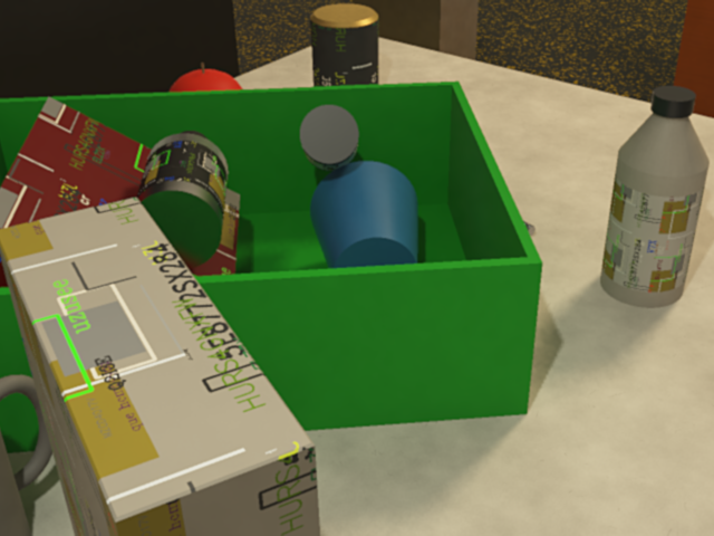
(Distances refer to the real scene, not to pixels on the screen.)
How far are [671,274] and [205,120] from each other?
40.5cm

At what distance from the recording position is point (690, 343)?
0.680 meters

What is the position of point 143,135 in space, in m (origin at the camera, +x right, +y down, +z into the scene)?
(-0.183, -0.113, 0.805)

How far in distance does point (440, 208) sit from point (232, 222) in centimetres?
21.4

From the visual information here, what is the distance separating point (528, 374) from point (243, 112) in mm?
353

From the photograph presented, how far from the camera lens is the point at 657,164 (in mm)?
661

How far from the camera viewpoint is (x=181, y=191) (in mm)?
596

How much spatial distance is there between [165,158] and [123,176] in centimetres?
6.6

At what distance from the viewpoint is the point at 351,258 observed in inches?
26.52

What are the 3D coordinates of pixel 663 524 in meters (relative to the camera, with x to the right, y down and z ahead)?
(0.179, 0.150, 0.536)

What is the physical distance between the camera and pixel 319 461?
1.925 feet

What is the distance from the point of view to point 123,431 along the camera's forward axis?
0.908 ft

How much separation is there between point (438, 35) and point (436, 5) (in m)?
0.071

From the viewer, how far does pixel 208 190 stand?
0.615 meters

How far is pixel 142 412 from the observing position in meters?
0.284

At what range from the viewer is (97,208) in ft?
1.290

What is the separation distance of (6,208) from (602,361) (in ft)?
1.364

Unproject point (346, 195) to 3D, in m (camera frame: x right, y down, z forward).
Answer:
(-0.008, -0.055, 0.711)
